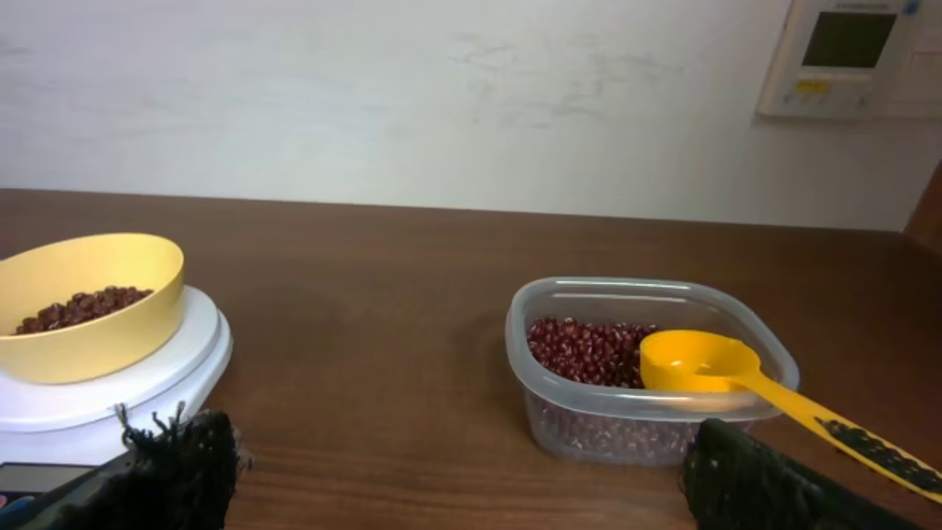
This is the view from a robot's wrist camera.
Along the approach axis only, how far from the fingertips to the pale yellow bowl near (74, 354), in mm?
143 millimeters.
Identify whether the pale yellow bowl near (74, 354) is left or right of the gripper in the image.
Left.
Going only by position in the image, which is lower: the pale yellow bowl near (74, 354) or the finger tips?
The finger tips.
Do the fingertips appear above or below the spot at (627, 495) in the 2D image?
Above.
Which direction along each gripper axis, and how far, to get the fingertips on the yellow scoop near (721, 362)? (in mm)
154 millimeters to the right, then 104 millimeters down, then 168 millimeters forward.
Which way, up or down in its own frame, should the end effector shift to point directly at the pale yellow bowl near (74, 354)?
Down.
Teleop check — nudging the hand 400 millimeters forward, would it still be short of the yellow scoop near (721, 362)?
Nope.
